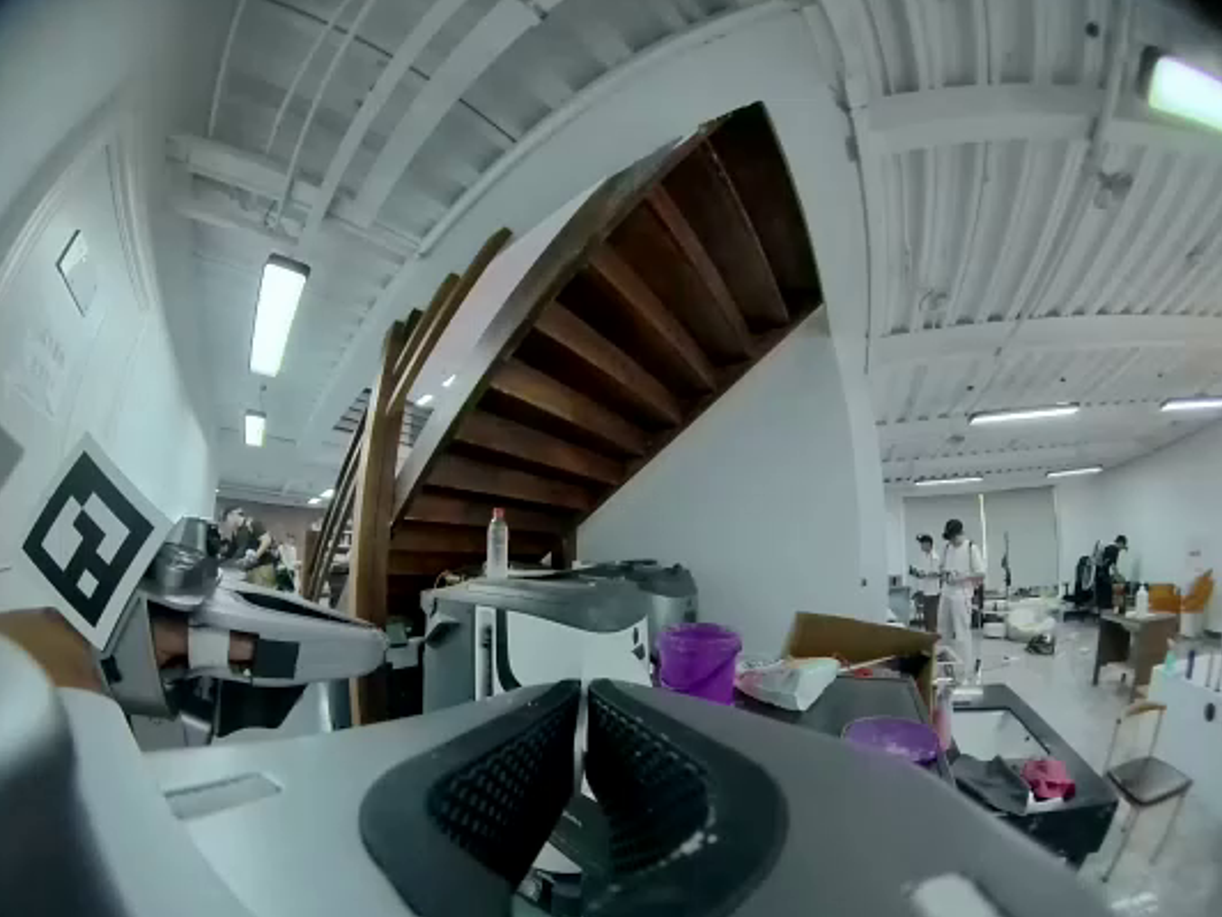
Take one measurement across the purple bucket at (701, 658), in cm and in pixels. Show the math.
Physical span ≈ 14.4 cm
Edges: (659, 654), (737, 666)
Apparent span = sqrt((737 - 659)^2 + (666 - 654)^2) = 79 px
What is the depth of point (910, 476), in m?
3.360
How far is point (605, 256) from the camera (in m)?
1.023
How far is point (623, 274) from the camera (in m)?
1.112
